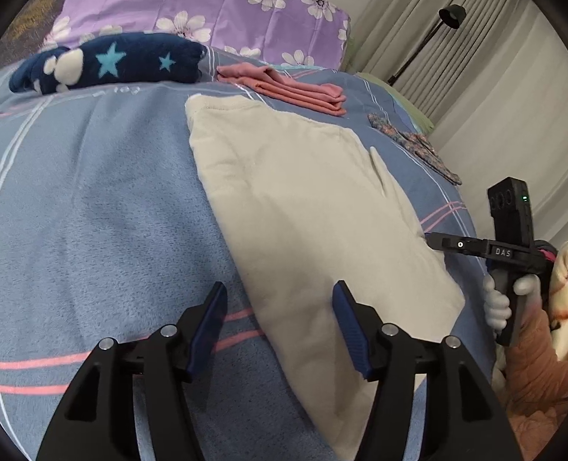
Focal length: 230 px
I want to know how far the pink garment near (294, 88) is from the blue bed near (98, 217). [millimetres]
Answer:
Roughly 337 millimeters.
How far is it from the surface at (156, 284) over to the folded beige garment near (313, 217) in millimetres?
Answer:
Roughly 110 millimeters.
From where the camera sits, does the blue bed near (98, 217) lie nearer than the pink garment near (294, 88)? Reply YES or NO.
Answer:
YES.
